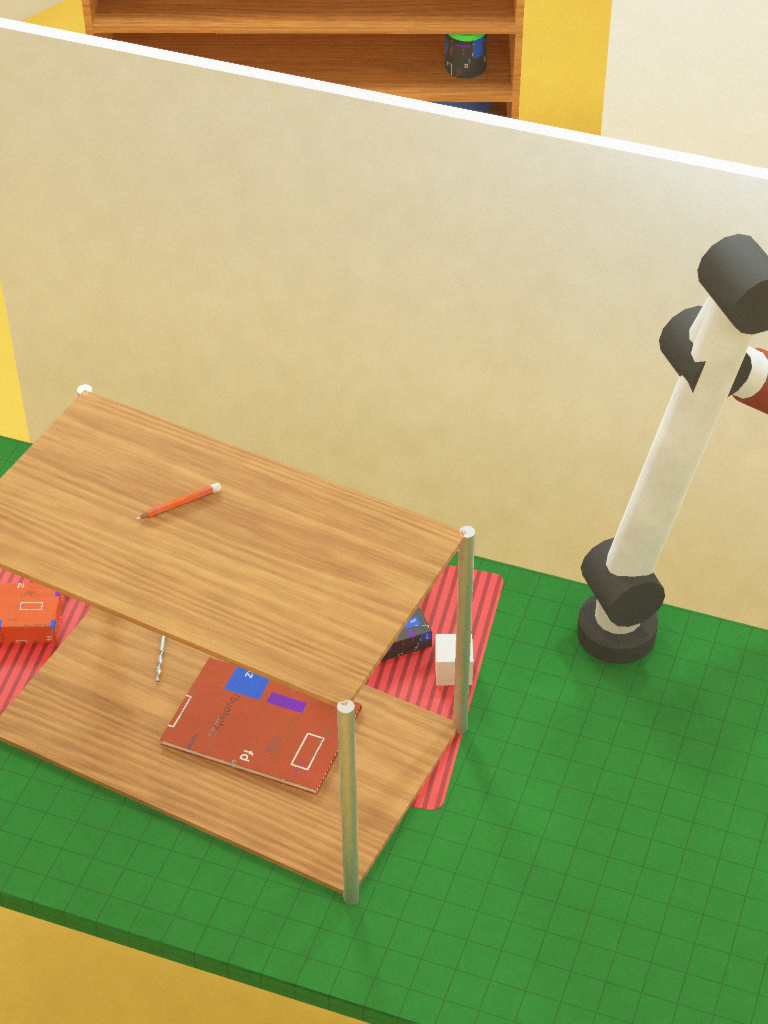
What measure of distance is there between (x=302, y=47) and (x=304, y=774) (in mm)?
2070

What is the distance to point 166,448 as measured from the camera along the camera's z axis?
212.0cm

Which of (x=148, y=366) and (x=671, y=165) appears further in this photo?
(x=148, y=366)

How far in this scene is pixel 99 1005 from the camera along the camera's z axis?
9.569 feet

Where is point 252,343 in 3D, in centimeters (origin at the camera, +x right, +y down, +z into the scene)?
(-18.4, -23.6, 278.8)

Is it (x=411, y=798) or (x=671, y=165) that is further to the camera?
(x=671, y=165)

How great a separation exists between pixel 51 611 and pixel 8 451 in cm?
32.0

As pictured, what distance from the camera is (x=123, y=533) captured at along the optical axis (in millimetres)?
2032

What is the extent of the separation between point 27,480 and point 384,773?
1.665ft

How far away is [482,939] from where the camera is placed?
81.26 inches

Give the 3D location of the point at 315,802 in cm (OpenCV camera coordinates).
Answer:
(-7.5, 31.8, 217.8)

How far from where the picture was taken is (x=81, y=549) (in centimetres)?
201.7

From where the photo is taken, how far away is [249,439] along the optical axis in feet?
9.60

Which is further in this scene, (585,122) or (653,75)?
(585,122)

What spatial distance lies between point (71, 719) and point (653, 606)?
26.56 inches

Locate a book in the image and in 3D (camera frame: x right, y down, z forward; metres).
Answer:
(256, 727), at (-0.143, 0.242, 2.239)

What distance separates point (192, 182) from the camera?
2622mm

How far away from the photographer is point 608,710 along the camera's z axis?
7.468 ft
